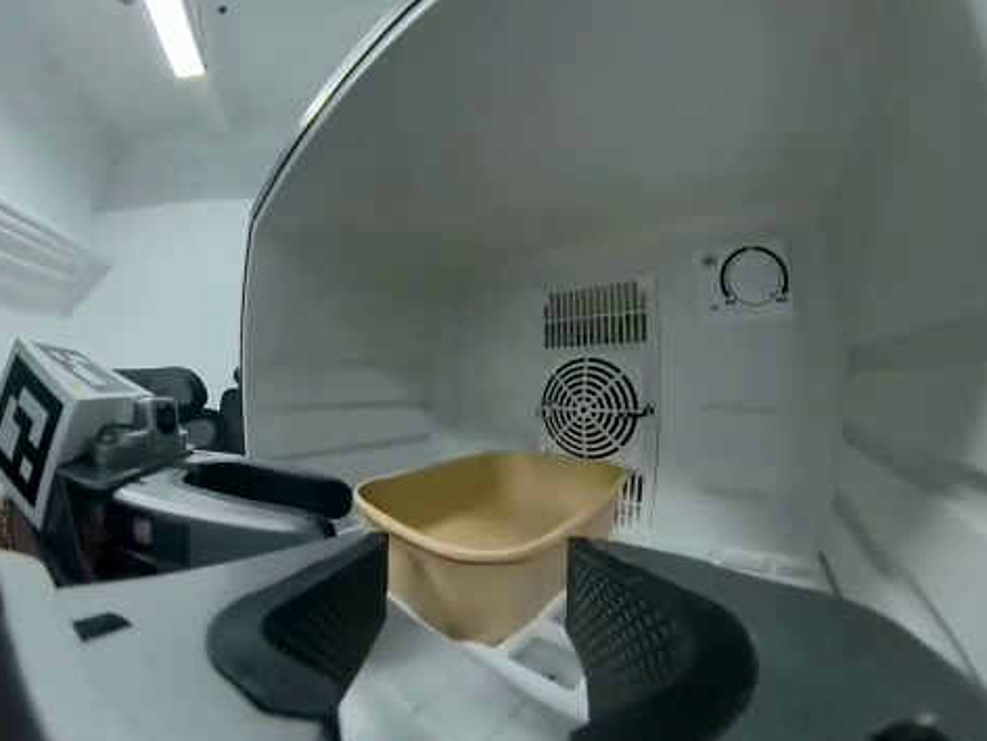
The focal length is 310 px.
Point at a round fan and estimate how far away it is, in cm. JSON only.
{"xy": [588, 405], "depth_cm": 24.2}
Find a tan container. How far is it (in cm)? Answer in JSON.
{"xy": [500, 576], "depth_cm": 11.1}
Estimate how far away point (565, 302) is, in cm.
26.3
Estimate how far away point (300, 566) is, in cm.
6.1
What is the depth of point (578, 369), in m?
0.250
